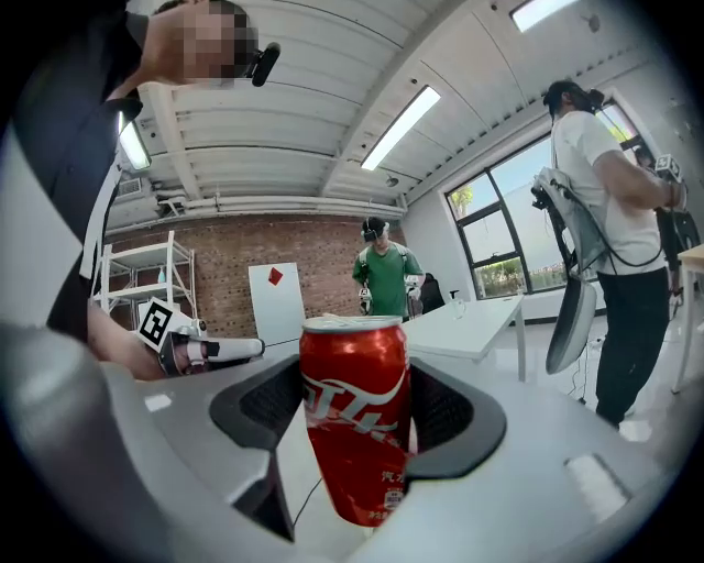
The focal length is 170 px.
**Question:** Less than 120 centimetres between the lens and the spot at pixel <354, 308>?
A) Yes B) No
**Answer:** B) No

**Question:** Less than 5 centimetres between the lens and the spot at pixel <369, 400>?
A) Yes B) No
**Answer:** B) No

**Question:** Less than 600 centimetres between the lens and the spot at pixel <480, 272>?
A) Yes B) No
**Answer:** A) Yes

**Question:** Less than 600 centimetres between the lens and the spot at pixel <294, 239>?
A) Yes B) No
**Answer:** A) Yes

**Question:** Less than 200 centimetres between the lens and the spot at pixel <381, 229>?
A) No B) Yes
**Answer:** B) Yes

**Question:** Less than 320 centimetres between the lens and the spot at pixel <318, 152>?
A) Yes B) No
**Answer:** A) Yes

